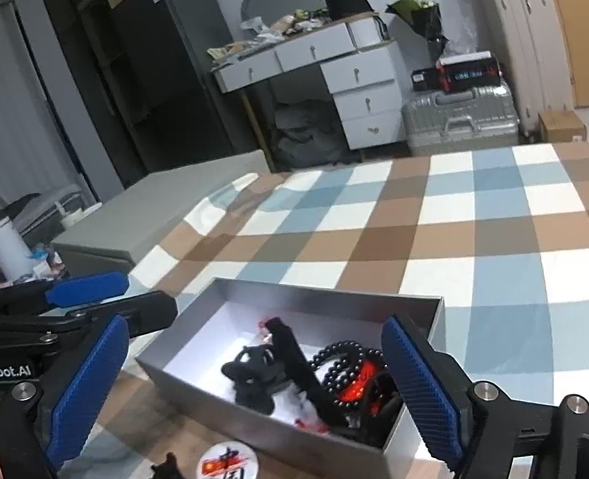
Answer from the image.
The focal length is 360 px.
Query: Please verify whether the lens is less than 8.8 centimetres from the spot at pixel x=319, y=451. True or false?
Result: false
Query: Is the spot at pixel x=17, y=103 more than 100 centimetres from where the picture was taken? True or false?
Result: true
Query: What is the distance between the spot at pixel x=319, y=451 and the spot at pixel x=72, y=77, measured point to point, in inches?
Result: 125.2 inches
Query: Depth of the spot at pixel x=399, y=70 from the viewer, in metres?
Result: 1.580 metres
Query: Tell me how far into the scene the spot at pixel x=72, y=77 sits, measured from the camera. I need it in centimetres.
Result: 232.0 centimetres
